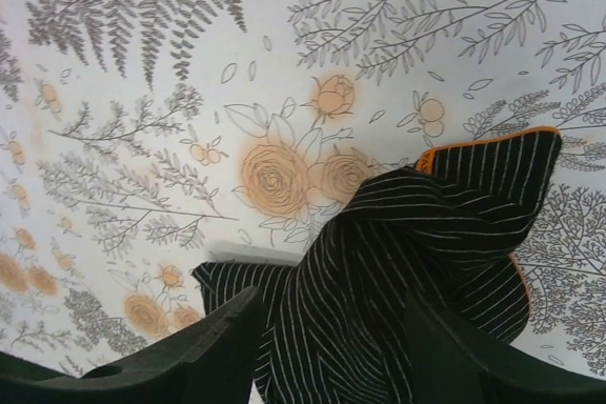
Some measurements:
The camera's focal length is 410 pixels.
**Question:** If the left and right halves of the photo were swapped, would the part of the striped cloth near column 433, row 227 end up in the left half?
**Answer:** Yes

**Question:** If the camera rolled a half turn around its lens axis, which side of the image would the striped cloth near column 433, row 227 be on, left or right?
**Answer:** Left

